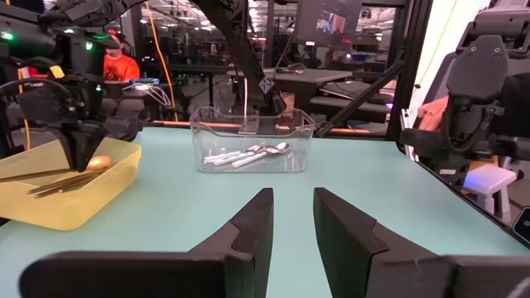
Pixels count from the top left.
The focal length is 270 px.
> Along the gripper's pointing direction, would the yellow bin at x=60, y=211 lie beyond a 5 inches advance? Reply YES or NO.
YES
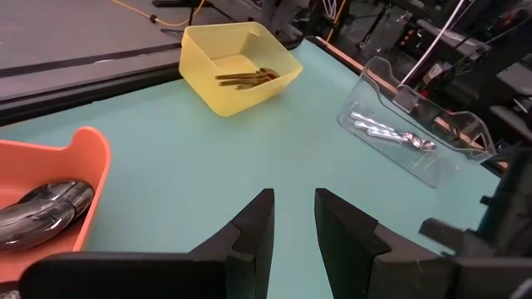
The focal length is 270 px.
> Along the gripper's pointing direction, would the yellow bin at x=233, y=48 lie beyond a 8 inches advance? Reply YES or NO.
YES
